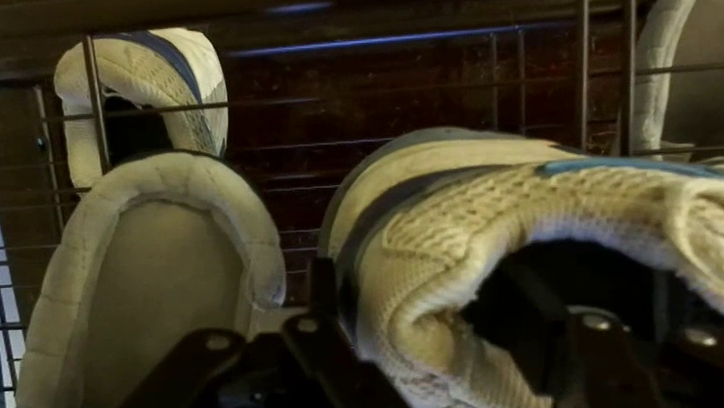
In this image, the depth of the spot at pixel column 299, row 148 is roughly 0.552 m.
The camera is separated from the spot at pixel column 313, row 203 by 0.563 m.
The camera sees the spot at pixel column 524, row 289 at a depth of 0.149 m.
